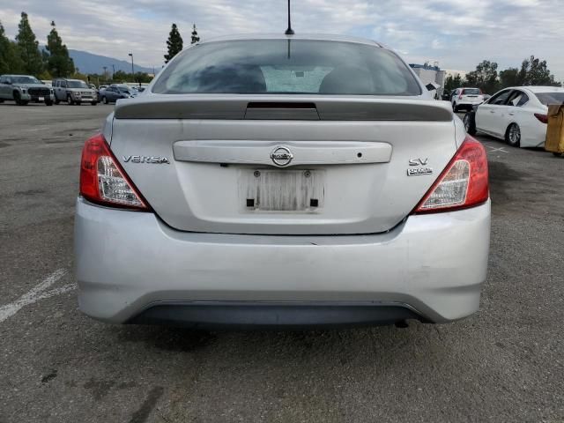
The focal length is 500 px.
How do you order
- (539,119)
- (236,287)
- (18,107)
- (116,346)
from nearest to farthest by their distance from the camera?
1. (236,287)
2. (116,346)
3. (539,119)
4. (18,107)

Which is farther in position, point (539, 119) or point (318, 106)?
point (539, 119)

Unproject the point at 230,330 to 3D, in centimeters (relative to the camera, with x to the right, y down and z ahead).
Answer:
(-21, 50, 206)

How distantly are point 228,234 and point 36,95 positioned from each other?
3407cm

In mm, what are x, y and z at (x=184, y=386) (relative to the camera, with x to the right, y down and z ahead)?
(-450, 808, 2289)

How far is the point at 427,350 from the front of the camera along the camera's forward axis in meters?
2.64

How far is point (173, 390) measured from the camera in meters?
2.25

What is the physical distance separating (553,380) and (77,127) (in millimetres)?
16685

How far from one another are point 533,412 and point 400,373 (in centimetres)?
59

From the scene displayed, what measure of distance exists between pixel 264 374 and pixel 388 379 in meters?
0.59

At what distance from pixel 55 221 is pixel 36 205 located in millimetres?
871

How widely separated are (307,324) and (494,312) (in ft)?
5.35

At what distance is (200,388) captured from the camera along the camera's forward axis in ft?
7.47

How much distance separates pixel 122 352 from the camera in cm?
257

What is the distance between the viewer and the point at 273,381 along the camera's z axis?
235cm

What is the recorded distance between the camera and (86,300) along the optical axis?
2189 mm

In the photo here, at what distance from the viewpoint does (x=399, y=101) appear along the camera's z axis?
2059 millimetres

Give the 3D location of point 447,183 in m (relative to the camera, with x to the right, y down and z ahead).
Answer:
(0.70, -0.12, 2.09)

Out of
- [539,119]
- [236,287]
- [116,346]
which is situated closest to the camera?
[236,287]

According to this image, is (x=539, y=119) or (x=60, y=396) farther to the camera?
(x=539, y=119)

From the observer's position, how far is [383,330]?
2.83m

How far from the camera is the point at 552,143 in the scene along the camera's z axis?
408 inches

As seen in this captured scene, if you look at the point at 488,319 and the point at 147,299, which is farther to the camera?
the point at 488,319
